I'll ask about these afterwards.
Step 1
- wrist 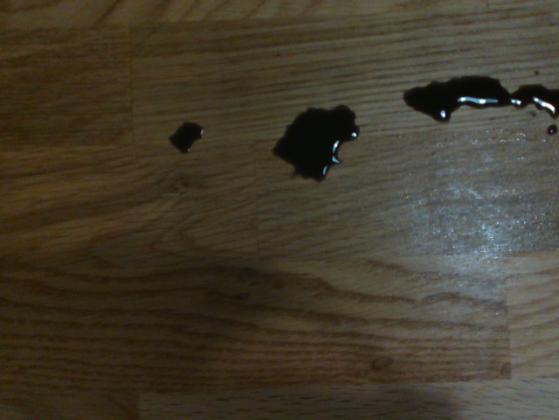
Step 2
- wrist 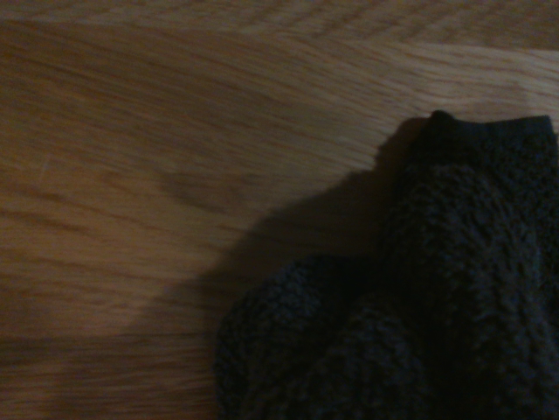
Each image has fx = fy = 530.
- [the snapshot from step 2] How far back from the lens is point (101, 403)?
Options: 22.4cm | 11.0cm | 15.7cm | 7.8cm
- 15.7cm
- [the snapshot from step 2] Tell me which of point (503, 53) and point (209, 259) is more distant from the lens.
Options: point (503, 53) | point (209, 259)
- point (503, 53)
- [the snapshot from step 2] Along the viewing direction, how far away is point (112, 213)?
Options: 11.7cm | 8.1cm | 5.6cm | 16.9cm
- 16.9cm
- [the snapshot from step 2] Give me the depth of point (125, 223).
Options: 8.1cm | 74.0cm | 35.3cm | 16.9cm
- 16.9cm
